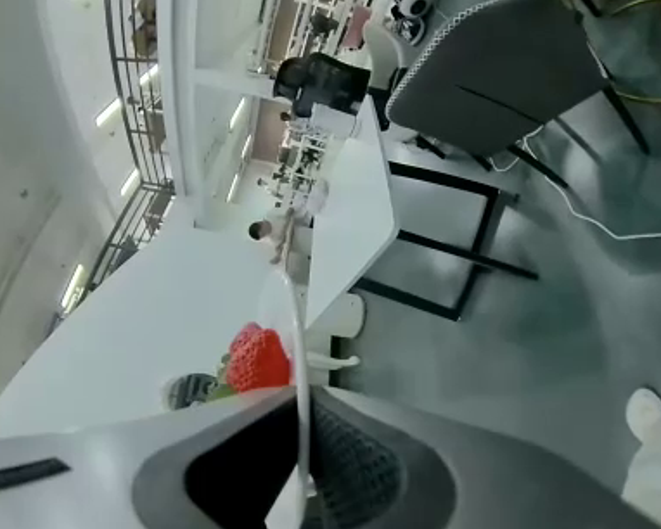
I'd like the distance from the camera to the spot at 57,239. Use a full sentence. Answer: The camera is separated from the spot at 57,239 by 439.5 cm.
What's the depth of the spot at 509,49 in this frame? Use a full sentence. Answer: The distance from the camera to the spot at 509,49 is 33.0 cm.
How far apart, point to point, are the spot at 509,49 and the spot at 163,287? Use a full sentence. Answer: The estimated distance from the spot at 163,287 to the spot at 509,49 is 285.7 cm.
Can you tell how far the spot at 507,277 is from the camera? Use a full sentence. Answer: From where the picture was taken, the spot at 507,277 is about 106.5 cm away.
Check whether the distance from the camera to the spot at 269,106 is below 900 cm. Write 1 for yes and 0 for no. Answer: 1
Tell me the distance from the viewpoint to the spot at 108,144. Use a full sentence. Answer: The spot at 108,144 appears at a camera distance of 517.4 cm.
